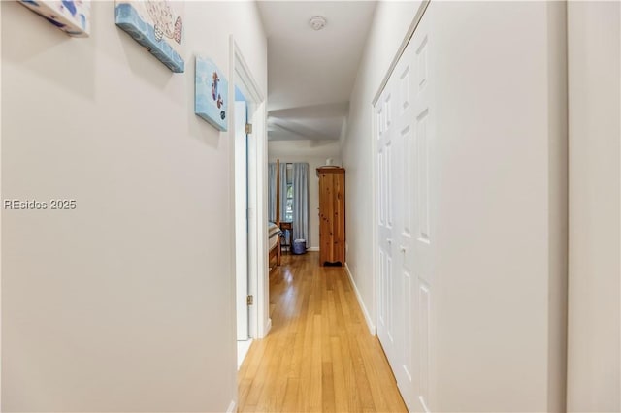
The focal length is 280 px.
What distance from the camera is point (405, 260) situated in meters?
1.55

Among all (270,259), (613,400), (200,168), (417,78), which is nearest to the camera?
(613,400)

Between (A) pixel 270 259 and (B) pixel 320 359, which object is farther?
(A) pixel 270 259

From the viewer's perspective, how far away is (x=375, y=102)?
2268 millimetres

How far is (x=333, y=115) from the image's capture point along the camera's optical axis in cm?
483

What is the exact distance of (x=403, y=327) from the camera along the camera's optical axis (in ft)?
5.19

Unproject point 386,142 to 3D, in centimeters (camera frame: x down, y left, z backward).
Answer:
(-44, -53, -195)

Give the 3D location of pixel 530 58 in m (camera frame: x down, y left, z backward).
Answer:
(-0.31, -0.46, -0.58)

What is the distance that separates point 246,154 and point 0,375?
2002 millimetres

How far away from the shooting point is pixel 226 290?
1.35m

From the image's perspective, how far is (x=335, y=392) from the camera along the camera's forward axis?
1.63 metres

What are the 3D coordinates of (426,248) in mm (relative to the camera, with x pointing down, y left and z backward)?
(185, -509, -1223)

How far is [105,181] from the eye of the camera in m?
0.62

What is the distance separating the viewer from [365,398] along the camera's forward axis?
1.57 metres

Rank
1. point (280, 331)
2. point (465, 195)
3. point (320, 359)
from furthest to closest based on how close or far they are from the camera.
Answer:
point (280, 331) > point (320, 359) > point (465, 195)

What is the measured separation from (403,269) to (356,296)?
1.89 m

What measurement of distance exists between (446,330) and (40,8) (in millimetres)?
1345

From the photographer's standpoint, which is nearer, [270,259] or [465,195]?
[465,195]

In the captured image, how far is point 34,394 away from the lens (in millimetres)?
471

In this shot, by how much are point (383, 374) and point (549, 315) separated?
150 cm

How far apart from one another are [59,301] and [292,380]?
61.6 inches

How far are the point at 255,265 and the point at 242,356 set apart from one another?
0.66 metres
